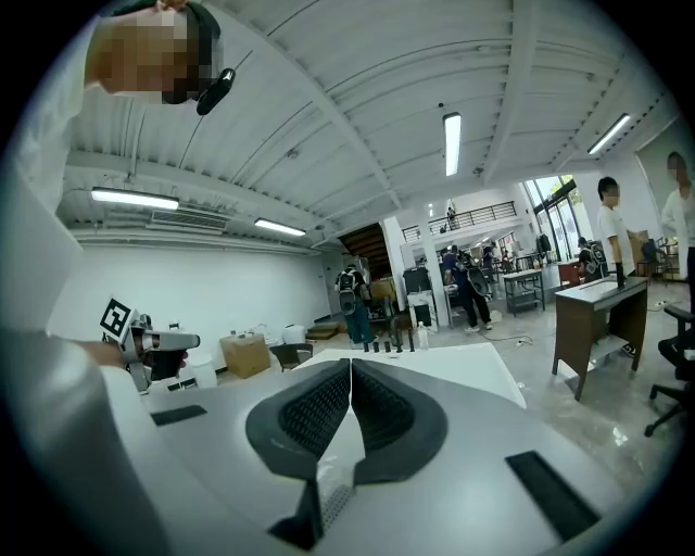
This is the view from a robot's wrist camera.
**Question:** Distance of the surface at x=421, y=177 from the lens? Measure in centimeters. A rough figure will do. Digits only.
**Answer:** 261

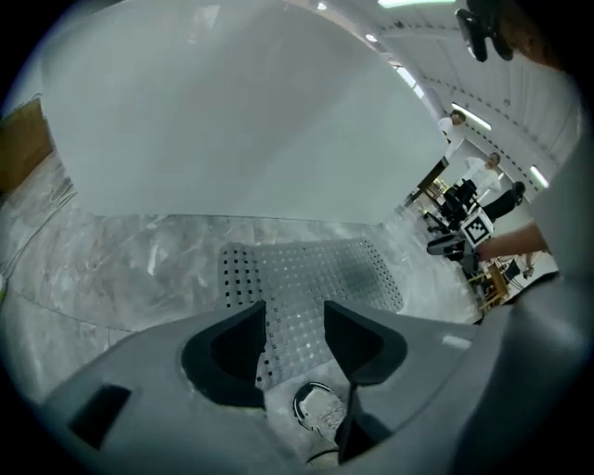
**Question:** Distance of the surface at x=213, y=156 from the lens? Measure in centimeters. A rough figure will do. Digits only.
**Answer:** 29

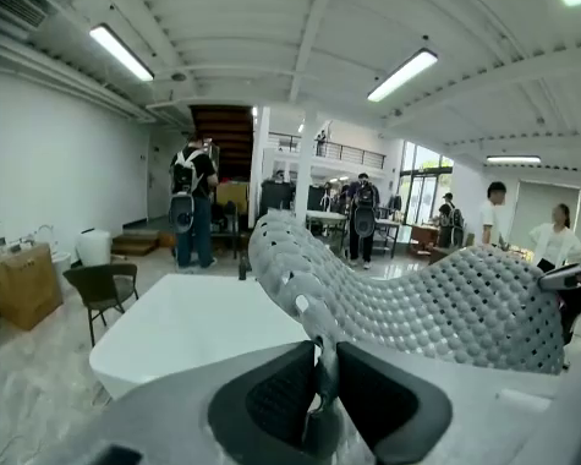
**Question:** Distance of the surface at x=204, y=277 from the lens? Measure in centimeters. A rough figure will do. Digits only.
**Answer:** 109

